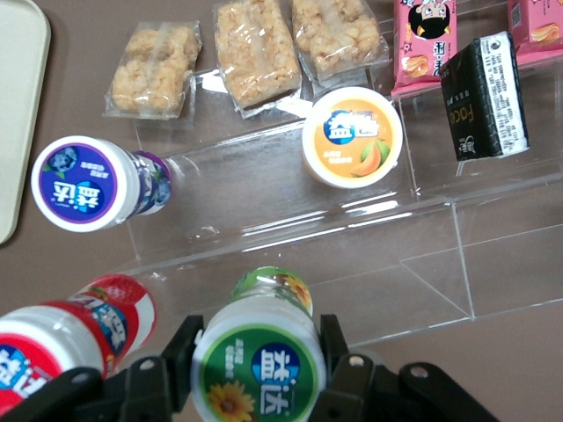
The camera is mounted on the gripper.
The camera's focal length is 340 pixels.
[request] Say how far the point at (295,95) is from the point at (471,388). (Unit: cm)
[reply] roughly 36.0 cm
[request] What's the 3D distance the point at (520,174) to the point at (162,233)? (Unit: cm)
[reply] roughly 37.9 cm
[request] Depth estimate for the point at (387,38), please. (Unit: cm)
[reply] roughly 32.6 cm
